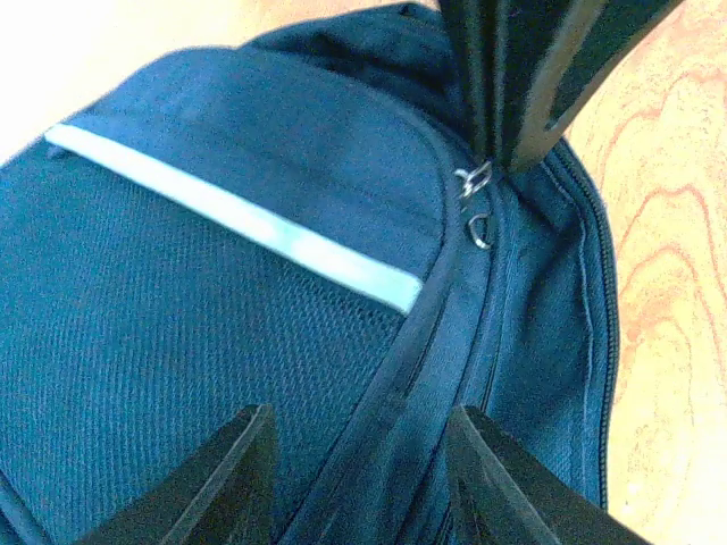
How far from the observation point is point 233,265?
0.129 metres

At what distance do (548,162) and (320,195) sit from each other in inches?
3.20

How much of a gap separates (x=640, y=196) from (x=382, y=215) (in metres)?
0.125

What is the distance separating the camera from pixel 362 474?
0.112 meters

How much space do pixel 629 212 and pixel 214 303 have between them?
168 mm

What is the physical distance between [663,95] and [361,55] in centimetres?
13.9

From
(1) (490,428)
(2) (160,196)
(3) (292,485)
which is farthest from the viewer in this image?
(2) (160,196)

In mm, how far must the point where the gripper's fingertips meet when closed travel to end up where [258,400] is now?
30

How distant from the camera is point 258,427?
8.4 cm

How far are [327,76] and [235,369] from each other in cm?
10.6

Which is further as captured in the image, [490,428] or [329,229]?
[329,229]

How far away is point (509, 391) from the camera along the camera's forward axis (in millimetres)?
138

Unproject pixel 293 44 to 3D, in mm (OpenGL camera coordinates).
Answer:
(-33, 115, -221)

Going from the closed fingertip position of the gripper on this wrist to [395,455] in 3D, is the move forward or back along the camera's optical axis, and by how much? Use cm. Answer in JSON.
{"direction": "forward", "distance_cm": 2.3}

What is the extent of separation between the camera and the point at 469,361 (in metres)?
0.133

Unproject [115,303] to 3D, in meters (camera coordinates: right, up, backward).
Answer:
(-0.075, -0.009, -0.136)

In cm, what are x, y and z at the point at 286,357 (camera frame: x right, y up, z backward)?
(-1.9, -2.1, -11.4)

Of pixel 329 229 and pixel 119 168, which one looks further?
pixel 119 168

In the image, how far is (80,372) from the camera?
12.8cm

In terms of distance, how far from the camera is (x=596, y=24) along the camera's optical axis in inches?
4.10

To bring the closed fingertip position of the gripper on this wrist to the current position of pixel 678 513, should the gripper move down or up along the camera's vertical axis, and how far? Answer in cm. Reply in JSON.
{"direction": "down", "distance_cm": 4.0}

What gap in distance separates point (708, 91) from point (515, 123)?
145 mm

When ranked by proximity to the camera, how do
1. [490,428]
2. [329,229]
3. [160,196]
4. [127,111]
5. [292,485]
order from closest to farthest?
[490,428]
[292,485]
[329,229]
[160,196]
[127,111]

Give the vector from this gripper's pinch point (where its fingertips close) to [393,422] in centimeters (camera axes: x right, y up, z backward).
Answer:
(0.8, -0.5, -2.2)

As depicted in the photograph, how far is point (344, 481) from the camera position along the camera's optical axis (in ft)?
0.359

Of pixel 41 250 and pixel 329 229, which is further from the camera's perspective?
pixel 41 250

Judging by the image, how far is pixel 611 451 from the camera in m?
0.150
